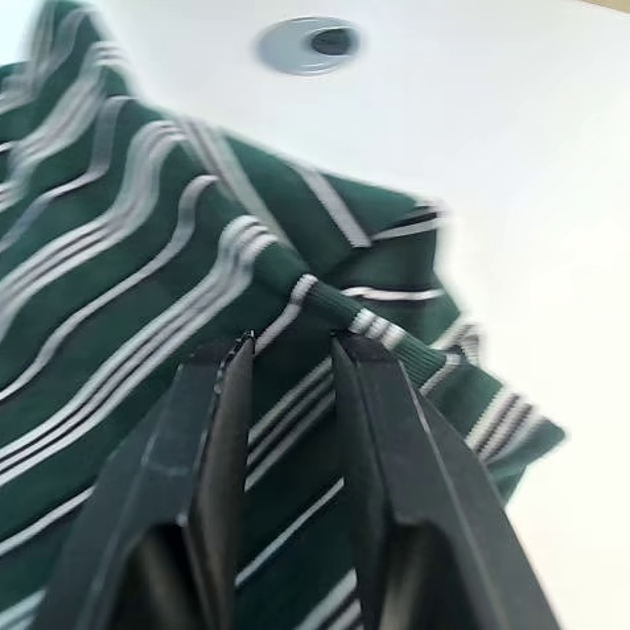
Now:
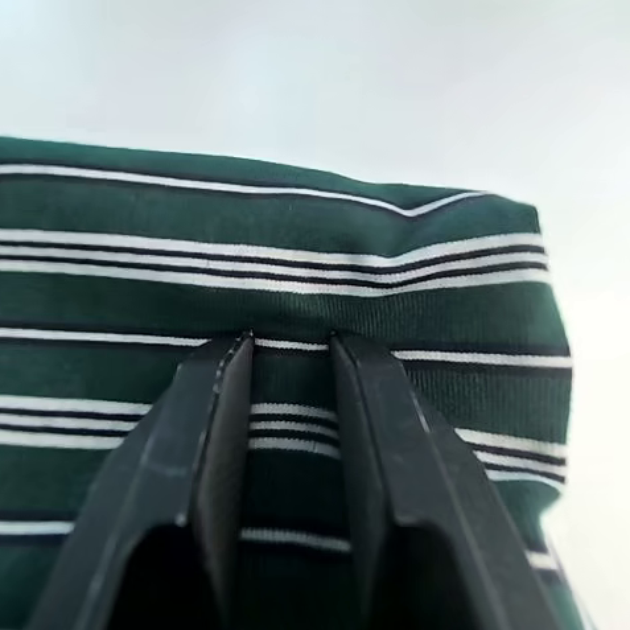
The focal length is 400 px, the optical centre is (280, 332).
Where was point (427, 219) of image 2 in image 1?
moved
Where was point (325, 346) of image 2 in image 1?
moved
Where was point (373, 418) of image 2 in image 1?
on the gripper
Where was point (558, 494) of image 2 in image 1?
moved
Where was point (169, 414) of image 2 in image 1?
on the gripper
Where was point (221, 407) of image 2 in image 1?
on the gripper
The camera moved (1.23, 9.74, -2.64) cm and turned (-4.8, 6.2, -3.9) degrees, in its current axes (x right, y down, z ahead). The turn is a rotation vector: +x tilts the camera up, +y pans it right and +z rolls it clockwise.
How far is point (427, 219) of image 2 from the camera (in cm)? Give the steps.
In image 1: it moved, so can't triangulate
Estimated depth ≈ 9.9 cm
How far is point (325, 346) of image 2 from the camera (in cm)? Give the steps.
In image 1: it moved, so can't triangulate
Estimated depth ≈ 9.5 cm
